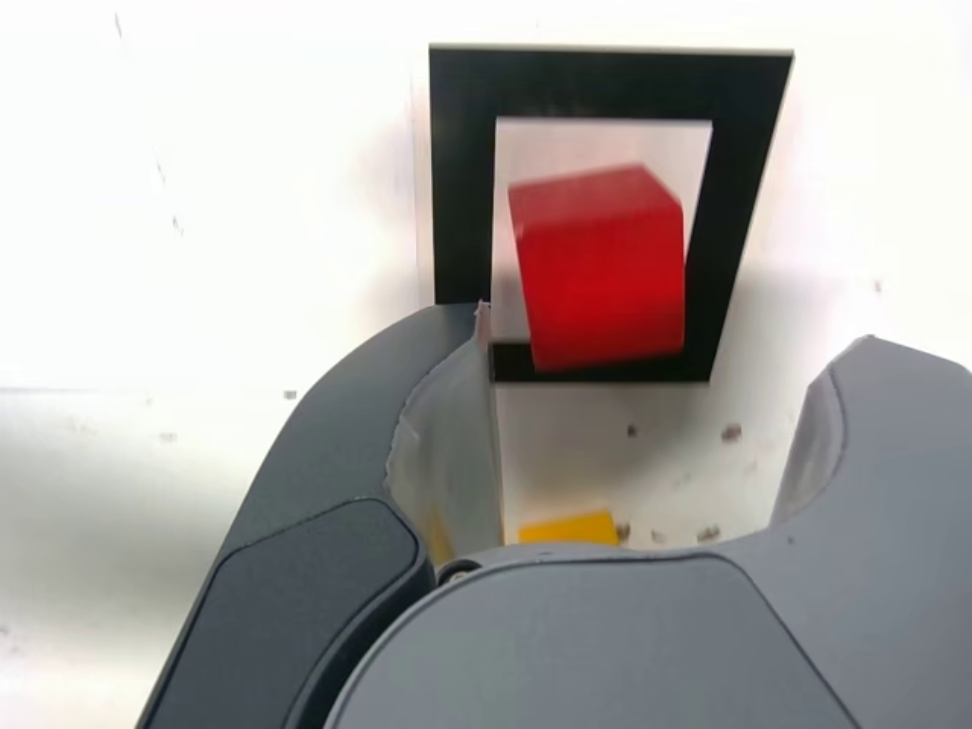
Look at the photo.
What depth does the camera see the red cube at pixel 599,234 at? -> 14.1 cm.
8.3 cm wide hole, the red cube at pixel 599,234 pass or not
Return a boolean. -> True
